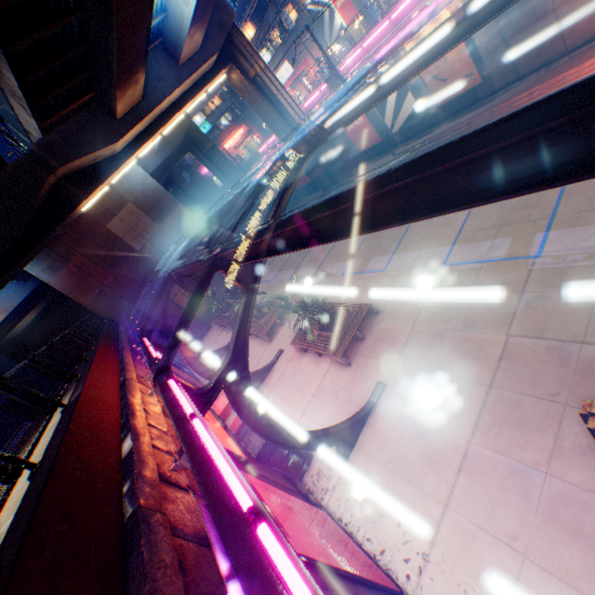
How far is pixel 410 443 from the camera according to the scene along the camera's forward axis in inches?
317

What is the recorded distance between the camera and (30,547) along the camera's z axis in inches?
91.3

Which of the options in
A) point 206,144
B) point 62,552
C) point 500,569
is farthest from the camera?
point 206,144

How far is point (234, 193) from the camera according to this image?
14.6 metres

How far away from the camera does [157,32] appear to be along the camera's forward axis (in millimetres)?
17156

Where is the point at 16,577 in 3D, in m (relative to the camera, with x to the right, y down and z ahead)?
(-1.94, 1.94, 2.05)

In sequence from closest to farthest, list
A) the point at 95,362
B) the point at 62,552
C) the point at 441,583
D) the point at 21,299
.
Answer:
1. the point at 62,552
2. the point at 441,583
3. the point at 95,362
4. the point at 21,299

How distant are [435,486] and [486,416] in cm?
205

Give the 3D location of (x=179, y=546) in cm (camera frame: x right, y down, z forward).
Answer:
(-131, 278, 332)

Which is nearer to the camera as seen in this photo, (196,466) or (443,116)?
(196,466)

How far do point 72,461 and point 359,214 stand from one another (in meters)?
4.53

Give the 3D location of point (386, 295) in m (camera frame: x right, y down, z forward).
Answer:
(3.81, -0.10, 12.76)

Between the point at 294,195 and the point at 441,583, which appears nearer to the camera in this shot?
the point at 441,583

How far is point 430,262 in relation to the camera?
39.5 ft

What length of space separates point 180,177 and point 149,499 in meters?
49.1

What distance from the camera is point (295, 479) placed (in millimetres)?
9867

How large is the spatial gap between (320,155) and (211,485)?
26.2 meters

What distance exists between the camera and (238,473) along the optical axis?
3.18 meters

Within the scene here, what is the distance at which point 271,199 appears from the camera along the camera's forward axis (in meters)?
36.1

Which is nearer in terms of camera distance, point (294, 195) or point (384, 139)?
point (384, 139)

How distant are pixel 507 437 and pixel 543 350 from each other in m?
2.32

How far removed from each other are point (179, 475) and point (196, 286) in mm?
3710

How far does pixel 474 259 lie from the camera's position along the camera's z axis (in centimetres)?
1052
